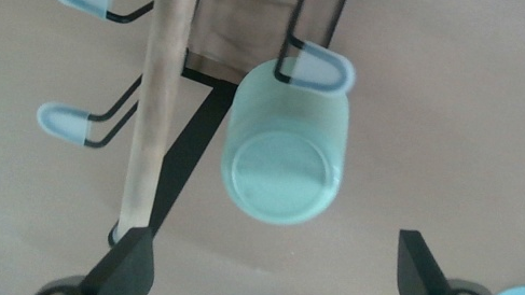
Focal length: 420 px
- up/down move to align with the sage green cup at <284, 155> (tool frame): 26 millimetres up
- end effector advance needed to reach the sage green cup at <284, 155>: 27 millimetres
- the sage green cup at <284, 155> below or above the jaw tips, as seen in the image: above
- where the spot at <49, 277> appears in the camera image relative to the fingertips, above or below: below
